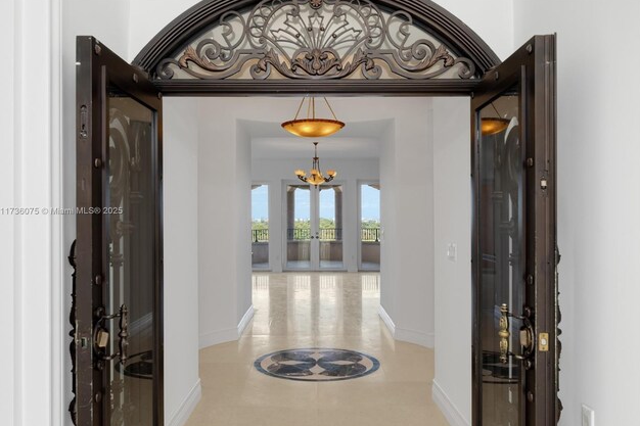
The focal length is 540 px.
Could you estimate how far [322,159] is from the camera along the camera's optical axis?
1306 centimetres

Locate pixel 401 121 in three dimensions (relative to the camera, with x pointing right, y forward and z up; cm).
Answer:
(96, 639, 109)

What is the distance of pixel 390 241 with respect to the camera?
22.5 feet

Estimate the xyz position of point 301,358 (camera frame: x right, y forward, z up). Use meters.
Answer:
(-0.19, 5.53, -1.48)

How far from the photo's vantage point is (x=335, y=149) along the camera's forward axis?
11395 mm

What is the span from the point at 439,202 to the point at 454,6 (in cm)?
180

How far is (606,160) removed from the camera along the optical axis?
6.33 ft

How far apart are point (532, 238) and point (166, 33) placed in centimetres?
189

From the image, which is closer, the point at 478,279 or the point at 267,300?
the point at 478,279

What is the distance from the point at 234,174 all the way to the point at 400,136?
201 cm

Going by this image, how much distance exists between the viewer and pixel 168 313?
11.5ft

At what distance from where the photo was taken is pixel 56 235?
1.95m

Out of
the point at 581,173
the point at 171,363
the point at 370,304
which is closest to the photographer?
the point at 581,173

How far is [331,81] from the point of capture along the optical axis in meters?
2.56

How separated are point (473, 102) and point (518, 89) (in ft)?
1.93

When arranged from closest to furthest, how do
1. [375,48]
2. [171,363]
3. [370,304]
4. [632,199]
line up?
1. [632,199]
2. [375,48]
3. [171,363]
4. [370,304]

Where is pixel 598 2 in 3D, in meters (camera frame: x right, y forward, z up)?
(1.01, 1.95, 0.76)

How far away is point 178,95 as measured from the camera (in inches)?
106

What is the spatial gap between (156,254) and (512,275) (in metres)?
1.65

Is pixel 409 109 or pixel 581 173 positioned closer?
pixel 581 173

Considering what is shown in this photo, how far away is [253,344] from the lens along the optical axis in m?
6.08

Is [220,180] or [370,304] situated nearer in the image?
[220,180]

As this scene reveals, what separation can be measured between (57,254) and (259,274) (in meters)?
11.2
